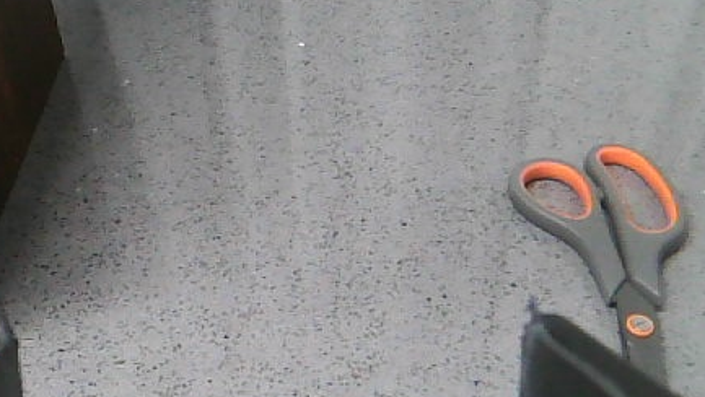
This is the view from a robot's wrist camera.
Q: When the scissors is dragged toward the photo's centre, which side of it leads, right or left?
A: left
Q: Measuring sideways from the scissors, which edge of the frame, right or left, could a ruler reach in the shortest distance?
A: right
